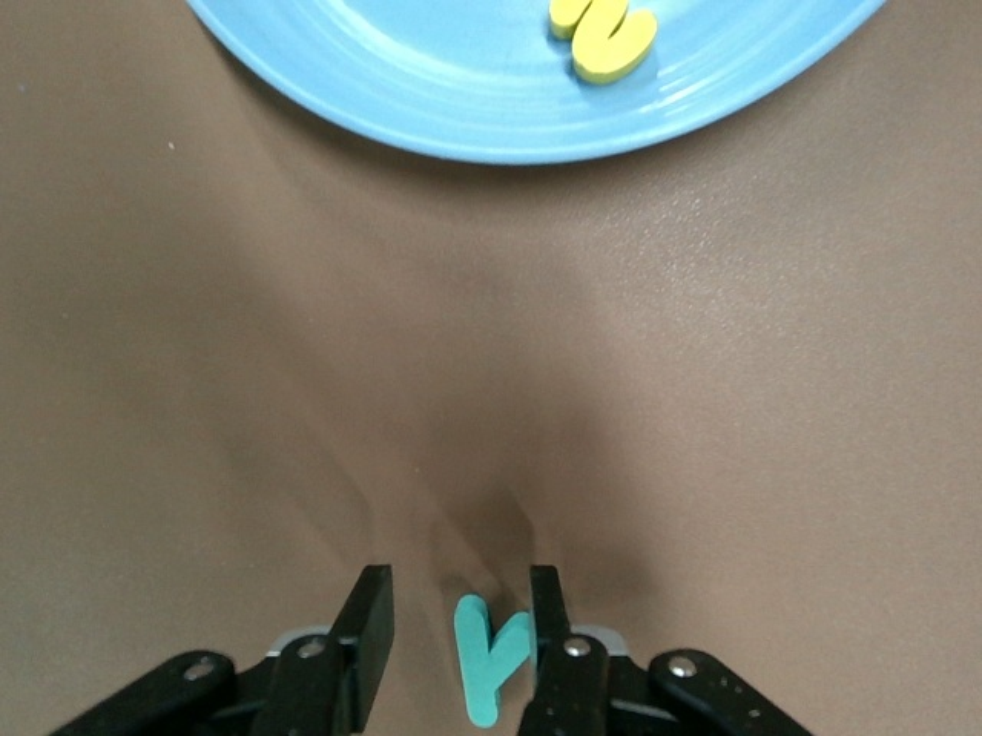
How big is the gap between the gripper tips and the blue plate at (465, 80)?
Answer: 137mm
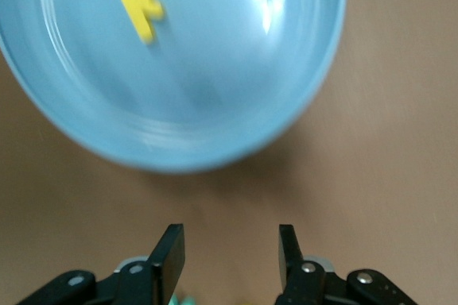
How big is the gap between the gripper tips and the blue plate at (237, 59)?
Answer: 106mm
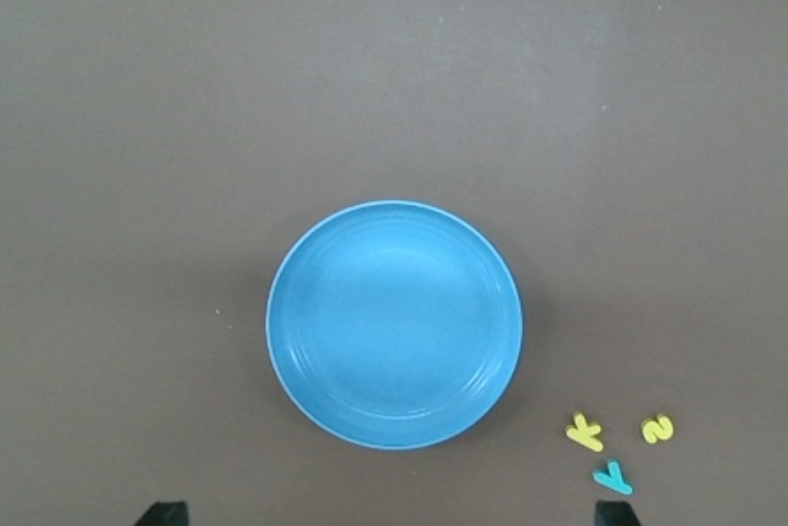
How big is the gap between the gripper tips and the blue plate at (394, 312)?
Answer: 387mm
